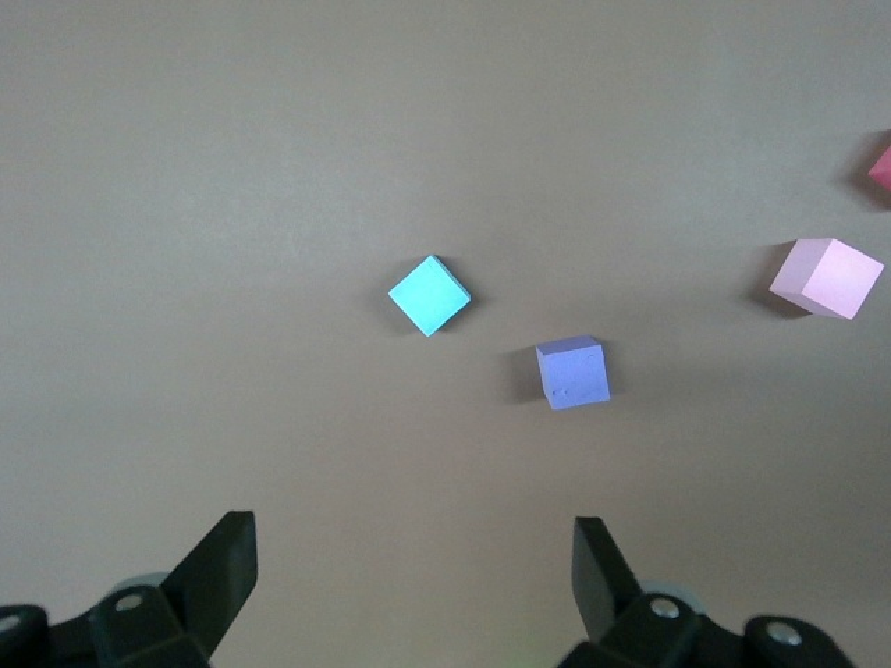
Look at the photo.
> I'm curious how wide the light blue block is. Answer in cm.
6.4 cm
